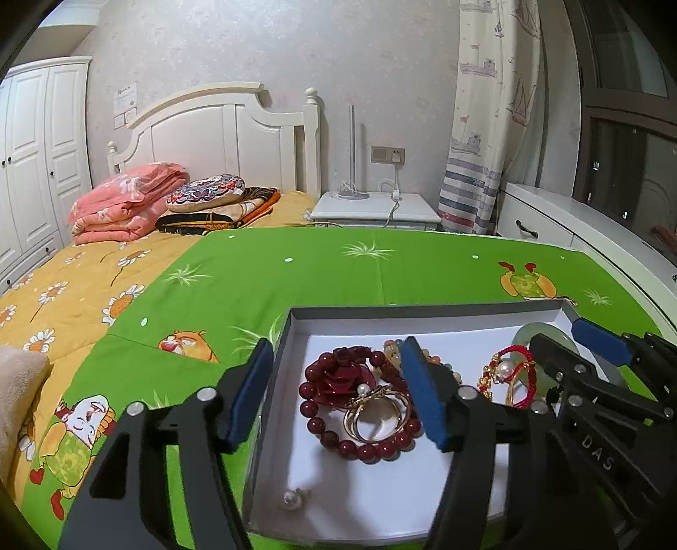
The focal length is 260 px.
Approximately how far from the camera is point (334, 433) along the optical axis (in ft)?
0.441

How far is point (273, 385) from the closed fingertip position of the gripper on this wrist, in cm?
5.5

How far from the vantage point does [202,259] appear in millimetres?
351

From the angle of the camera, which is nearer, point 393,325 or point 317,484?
point 317,484

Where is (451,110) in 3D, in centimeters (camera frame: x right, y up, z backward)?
(57.6, 85.1, -102.8)

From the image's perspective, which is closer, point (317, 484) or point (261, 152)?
point (317, 484)

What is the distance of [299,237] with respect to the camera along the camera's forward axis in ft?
1.339

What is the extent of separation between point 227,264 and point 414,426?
0.303 m

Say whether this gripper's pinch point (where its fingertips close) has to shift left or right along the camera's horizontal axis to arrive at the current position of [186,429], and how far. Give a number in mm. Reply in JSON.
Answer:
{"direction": "left", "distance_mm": 43}

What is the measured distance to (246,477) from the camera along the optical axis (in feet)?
0.305

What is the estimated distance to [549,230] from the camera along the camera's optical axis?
0.519m

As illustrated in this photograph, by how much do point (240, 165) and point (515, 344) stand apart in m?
1.420

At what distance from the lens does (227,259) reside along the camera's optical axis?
1.149 ft

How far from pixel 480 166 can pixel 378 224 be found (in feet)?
1.601

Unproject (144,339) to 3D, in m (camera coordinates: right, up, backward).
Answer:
(-0.196, -0.062, -0.208)

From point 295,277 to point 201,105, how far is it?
54.17 inches

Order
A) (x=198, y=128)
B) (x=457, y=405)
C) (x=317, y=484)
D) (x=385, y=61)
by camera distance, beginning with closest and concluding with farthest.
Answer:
(x=457, y=405) → (x=317, y=484) → (x=385, y=61) → (x=198, y=128)

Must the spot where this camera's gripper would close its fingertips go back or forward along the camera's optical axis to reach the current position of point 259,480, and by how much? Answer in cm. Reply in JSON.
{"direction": "back", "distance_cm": 3.1}

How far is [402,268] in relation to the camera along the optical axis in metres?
0.323

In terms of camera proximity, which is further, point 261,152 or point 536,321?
point 261,152

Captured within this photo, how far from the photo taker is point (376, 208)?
41.35 inches

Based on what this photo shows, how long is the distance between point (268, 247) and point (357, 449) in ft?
1.019

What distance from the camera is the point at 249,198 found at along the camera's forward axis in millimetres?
1062

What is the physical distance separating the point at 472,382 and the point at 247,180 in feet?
4.591

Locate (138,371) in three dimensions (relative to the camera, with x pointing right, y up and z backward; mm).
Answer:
(-180, -84, -174)

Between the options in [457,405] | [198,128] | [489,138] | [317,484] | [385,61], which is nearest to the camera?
[457,405]

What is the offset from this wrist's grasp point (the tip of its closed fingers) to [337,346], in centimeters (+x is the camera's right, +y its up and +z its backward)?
(0.0, -2.0, -7.7)
